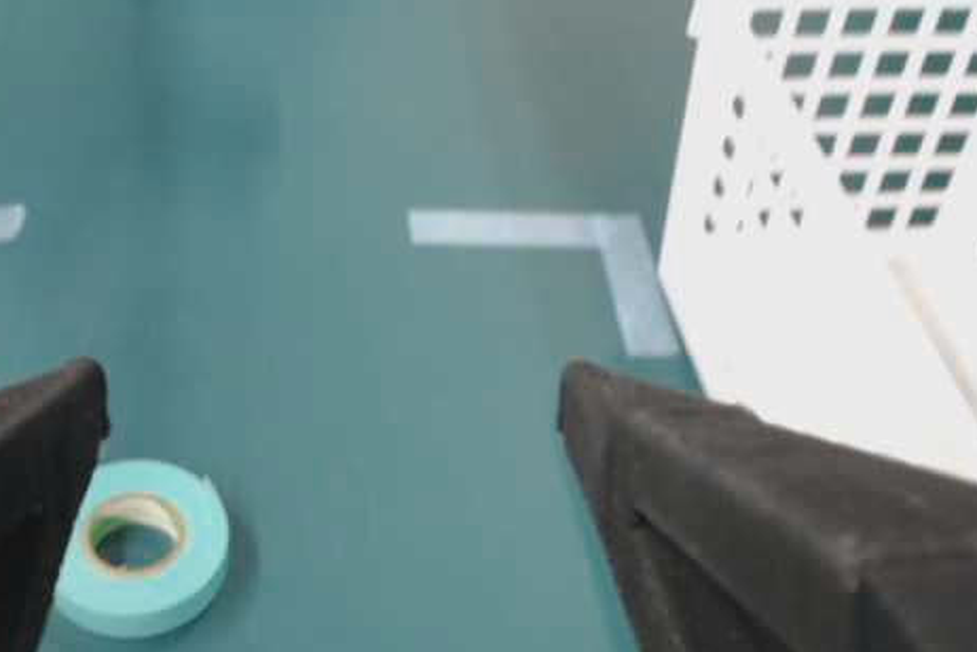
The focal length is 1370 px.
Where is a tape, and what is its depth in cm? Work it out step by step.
Pixel: (108, 598)
Endpoints: (121, 639), (176, 467)
Apparent size = √((176 - 121)² + (639 - 467)²) = 181 px
True size ≈ 5.4 cm
Depth = focal length × true size / apparent size = 1370 × 5.4 / 181 = 40.9 cm
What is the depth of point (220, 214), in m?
0.51
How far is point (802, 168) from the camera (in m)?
0.35
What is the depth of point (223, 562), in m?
0.38
